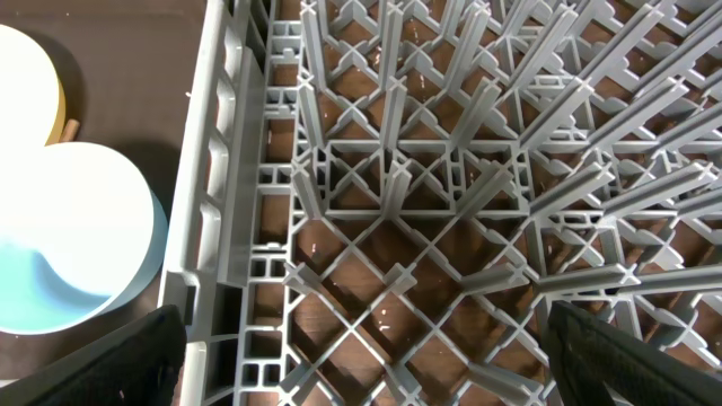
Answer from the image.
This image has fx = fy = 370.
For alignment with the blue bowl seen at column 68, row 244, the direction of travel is left.
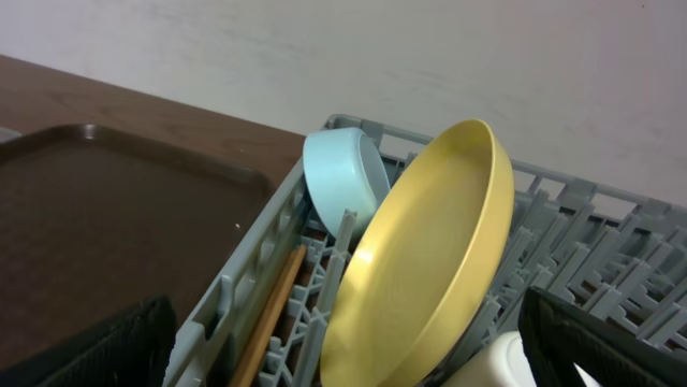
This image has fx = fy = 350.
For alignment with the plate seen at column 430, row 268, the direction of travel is right.
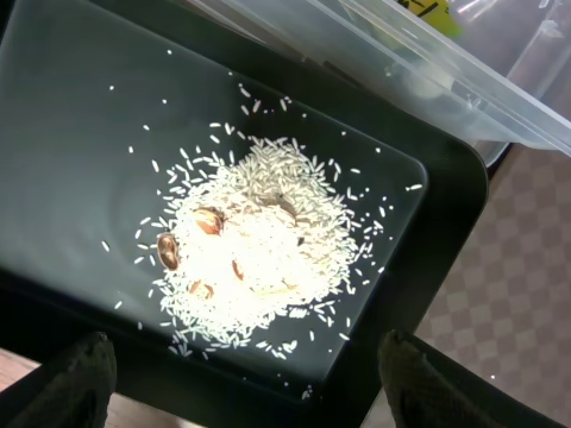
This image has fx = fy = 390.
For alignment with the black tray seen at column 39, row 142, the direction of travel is left.
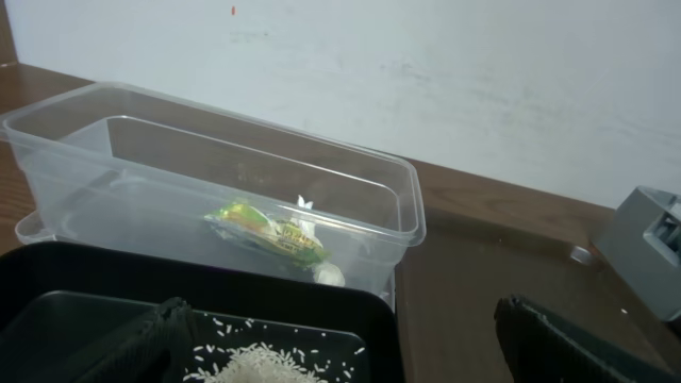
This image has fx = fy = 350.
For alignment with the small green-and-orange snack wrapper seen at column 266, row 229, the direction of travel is left.
